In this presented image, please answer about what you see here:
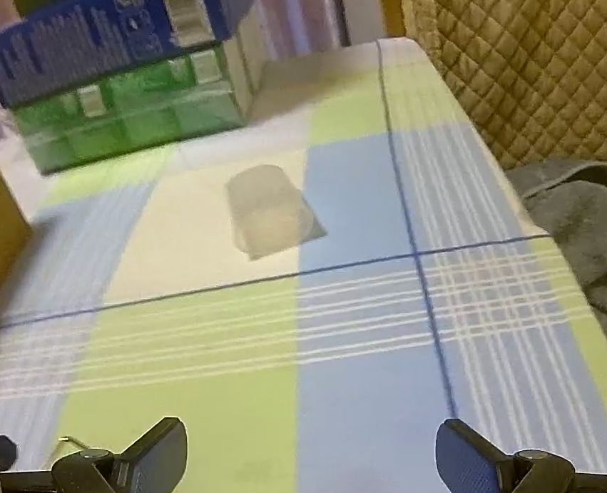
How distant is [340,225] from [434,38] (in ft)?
1.237

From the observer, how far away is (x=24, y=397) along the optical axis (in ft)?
1.012

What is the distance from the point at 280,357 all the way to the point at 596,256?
1.527ft

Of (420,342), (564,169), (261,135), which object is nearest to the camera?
(420,342)

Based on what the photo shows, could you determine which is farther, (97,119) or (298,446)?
(97,119)

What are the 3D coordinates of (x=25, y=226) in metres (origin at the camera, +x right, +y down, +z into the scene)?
(-0.274, -0.025, 0.478)

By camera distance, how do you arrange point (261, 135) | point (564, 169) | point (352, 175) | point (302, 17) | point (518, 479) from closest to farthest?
point (518, 479), point (352, 175), point (261, 135), point (564, 169), point (302, 17)

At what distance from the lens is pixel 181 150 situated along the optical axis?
546 mm

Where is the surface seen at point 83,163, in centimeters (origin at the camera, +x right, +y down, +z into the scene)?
(-25.5, -10.0, 58.1)

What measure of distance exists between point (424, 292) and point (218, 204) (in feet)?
0.663

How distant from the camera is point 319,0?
141.5 centimetres

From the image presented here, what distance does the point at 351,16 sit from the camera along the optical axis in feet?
4.562

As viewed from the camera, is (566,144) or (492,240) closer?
(492,240)

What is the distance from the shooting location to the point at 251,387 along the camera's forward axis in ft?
0.918

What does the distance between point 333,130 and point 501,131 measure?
0.304 metres

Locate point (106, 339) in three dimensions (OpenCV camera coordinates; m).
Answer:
(-0.133, 0.060, 0.339)

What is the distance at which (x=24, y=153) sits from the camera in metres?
0.684

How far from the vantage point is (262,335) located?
1.016 feet

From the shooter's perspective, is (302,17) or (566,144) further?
(302,17)

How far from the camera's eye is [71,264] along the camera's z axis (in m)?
0.424

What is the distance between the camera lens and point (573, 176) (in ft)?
2.098

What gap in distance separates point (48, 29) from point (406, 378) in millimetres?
481

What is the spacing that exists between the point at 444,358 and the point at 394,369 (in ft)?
0.088
